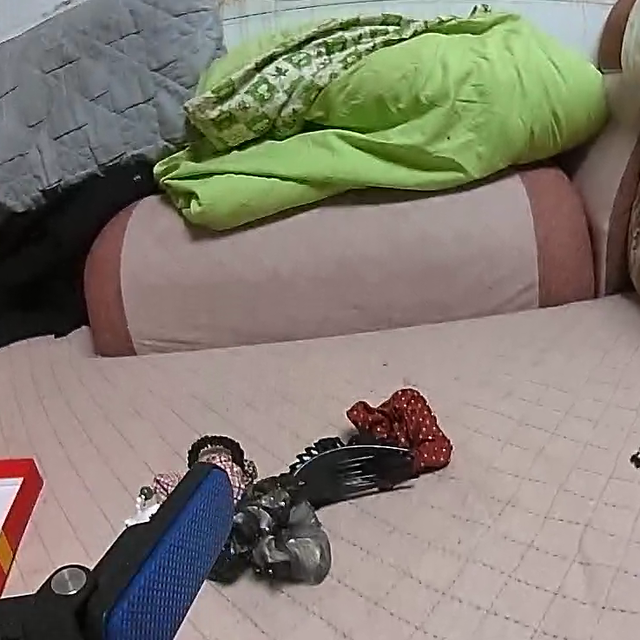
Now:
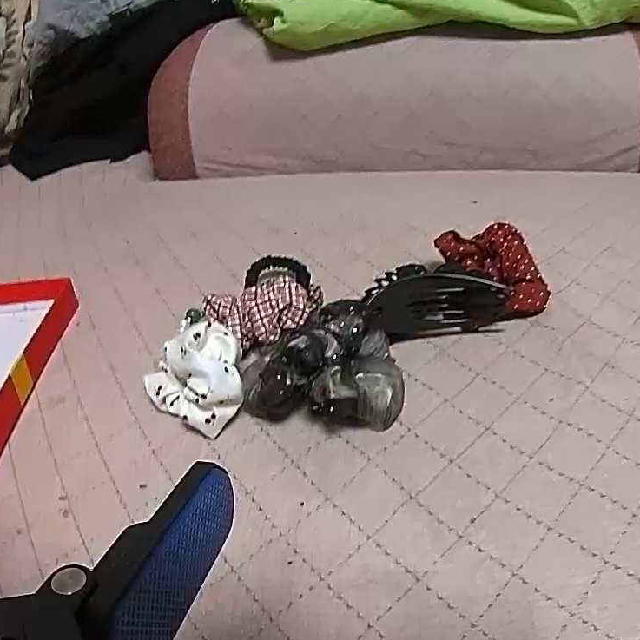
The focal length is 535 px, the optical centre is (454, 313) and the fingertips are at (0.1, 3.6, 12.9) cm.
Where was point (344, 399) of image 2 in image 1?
[279, 563]
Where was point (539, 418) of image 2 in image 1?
[449, 559]
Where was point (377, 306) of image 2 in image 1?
[301, 480]
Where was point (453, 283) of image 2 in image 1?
[365, 452]
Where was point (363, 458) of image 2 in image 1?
[302, 608]
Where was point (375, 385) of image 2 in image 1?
[305, 547]
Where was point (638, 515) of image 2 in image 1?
[539, 630]
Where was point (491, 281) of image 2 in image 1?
[398, 447]
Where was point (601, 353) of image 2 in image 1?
[502, 495]
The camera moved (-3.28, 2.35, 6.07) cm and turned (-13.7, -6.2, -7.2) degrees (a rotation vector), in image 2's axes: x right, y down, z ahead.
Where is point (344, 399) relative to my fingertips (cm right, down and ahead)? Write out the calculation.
In image 1: (279, 563)
Lens distortion: too large to triangulate
Depth by eye ≈ 29.8 cm
Right of the camera ≈ -6.3 cm
Down from the camera ≈ 5.0 cm
From the fingertips = (right, down, depth) - fingertips = (-6.3, 5.0, 29.8) - (0.1, 3.6, 12.9) = (-6.4, 1.4, 16.9) cm
Would the fingertips close on that exact spot? no
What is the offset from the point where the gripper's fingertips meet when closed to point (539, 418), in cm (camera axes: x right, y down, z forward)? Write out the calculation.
In image 1: (449, 559)
Lens distortion: too large to triangulate
Depth by eye ≈ 32.3 cm
Right of the camera ≈ 5.3 cm
Down from the camera ≈ 6.6 cm
From the fingertips = (right, down, depth) - fingertips = (5.3, 6.6, 32.3) - (0.1, 3.6, 12.9) = (5.2, 3.0, 19.4) cm
Would the fingertips close on that exact spot? no
